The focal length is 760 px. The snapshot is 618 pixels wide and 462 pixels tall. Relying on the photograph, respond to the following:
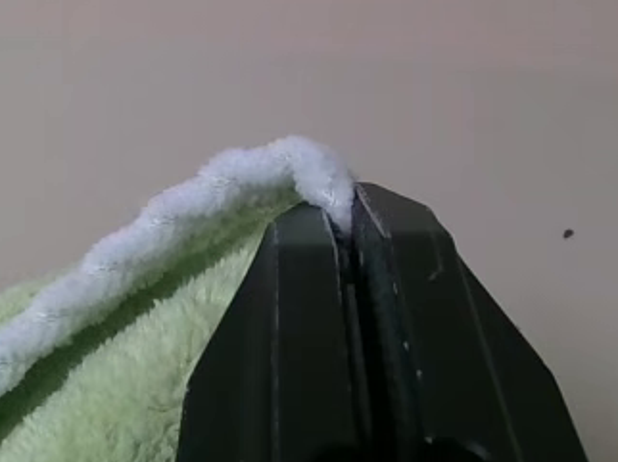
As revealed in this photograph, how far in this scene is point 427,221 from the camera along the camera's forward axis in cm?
8.2

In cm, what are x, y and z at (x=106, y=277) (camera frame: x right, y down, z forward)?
(-2.3, 0.5, 8.8)

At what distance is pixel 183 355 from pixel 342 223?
0.078 ft

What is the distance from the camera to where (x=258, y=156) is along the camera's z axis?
0.306ft

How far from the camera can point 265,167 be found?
93 millimetres

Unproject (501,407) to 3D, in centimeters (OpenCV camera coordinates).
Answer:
(1.6, 1.4, 6.4)

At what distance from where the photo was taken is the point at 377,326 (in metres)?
0.073

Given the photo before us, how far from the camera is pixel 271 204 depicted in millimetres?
93

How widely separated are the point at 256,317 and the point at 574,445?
0.029 meters

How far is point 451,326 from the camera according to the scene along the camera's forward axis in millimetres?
69

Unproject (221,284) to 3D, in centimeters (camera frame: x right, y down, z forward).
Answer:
(-1.0, 0.6, 9.2)

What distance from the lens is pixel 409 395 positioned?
64 millimetres

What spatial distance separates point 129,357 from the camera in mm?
88

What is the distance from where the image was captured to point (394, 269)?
74 mm
